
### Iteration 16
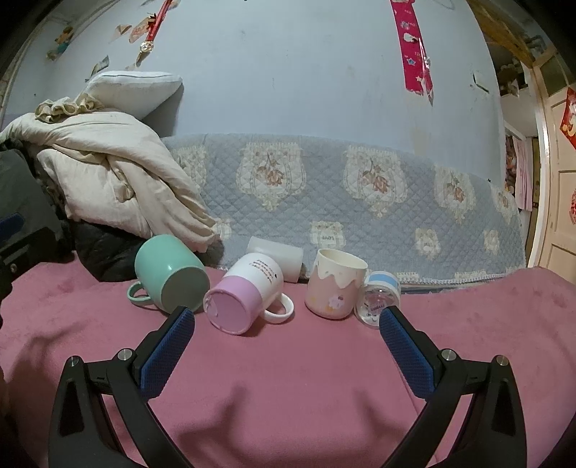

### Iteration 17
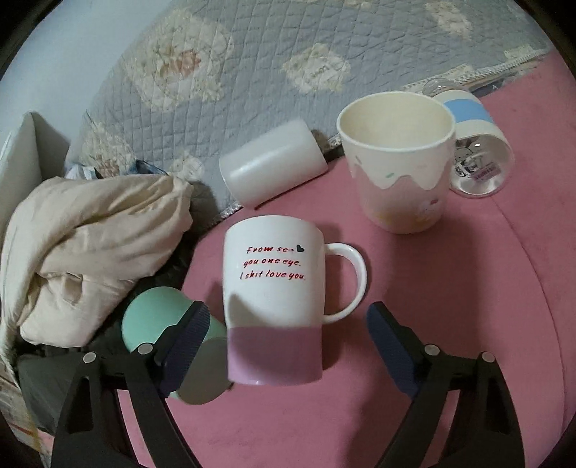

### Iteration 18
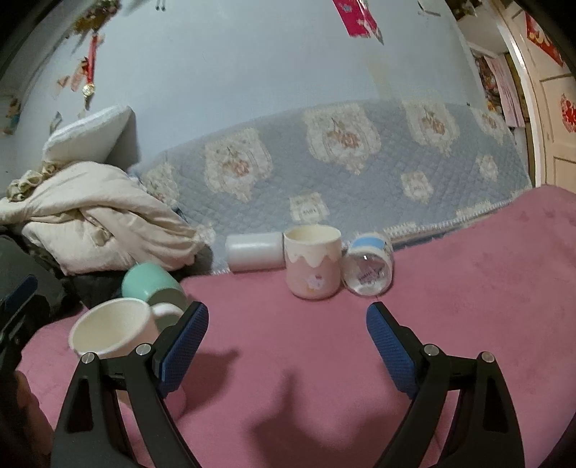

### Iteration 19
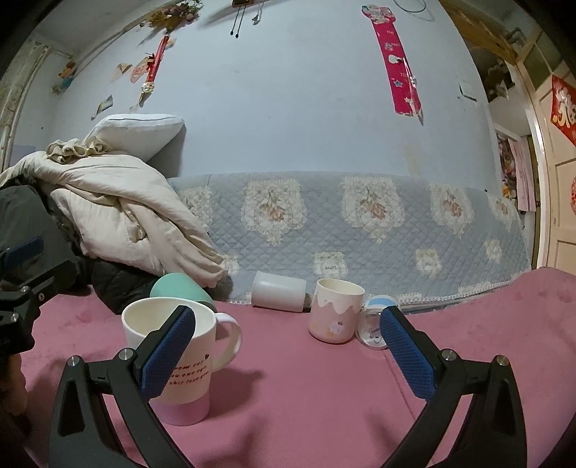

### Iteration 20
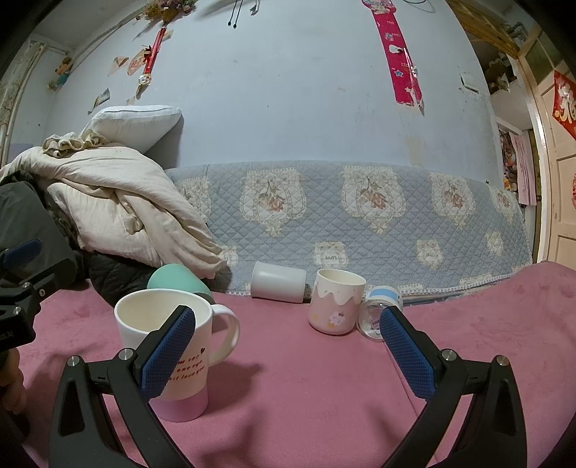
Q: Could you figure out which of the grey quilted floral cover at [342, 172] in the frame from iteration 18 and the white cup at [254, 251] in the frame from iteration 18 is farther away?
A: The grey quilted floral cover
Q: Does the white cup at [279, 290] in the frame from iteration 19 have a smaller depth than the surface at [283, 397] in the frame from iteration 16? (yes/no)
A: No
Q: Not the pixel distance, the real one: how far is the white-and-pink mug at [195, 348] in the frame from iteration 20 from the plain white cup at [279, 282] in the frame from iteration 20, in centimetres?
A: About 31.5 centimetres
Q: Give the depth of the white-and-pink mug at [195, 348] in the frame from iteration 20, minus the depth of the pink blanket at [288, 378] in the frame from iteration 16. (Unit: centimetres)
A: -6.4 centimetres
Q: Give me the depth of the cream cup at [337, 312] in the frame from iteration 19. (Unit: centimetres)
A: About 32.0 centimetres
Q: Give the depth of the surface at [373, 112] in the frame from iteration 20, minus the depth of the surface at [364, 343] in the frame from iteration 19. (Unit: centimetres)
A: 30.2 centimetres
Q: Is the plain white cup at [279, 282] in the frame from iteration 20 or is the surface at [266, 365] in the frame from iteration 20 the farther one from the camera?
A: The plain white cup at [279, 282] in the frame from iteration 20
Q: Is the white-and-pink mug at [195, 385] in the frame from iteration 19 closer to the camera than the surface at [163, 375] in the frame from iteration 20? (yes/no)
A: No
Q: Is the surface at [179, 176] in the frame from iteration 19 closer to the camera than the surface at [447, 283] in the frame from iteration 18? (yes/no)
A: No
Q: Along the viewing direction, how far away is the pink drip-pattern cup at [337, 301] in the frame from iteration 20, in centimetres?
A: About 31.6 centimetres
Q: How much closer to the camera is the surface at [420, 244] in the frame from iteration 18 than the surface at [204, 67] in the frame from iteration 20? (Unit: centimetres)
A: 28.6 centimetres
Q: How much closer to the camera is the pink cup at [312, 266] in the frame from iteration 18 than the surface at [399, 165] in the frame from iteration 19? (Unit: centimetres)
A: 37.6 centimetres
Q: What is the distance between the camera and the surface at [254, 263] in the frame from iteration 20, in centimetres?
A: About 58.5 centimetres
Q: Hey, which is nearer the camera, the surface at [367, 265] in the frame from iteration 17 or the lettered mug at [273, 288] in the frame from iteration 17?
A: The lettered mug at [273, 288] in the frame from iteration 17
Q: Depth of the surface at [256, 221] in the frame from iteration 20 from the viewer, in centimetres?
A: About 62.2 centimetres
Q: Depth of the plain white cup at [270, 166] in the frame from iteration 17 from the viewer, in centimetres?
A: About 22.5 centimetres
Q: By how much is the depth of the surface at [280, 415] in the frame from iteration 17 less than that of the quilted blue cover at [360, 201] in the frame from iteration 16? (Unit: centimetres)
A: 42.1 centimetres
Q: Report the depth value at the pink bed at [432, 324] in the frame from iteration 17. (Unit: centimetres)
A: About 12.5 centimetres
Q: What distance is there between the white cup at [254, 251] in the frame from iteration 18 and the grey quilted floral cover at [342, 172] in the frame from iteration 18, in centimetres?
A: About 29.3 centimetres
